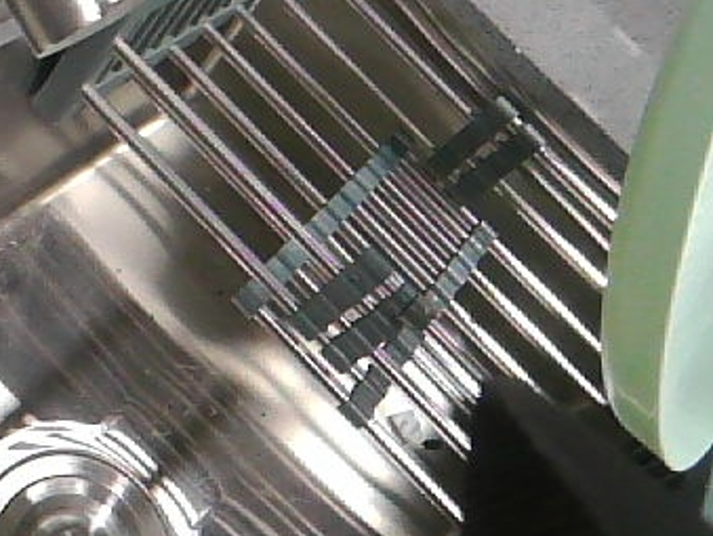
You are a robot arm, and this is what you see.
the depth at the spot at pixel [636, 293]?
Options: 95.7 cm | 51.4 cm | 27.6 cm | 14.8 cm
27.6 cm
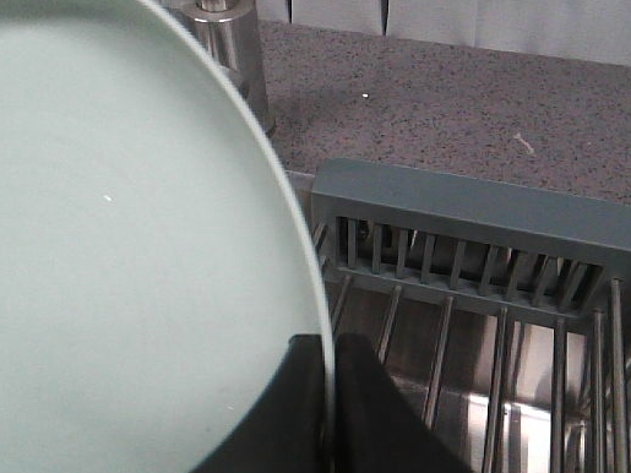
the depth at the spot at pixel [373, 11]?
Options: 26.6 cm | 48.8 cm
48.8 cm
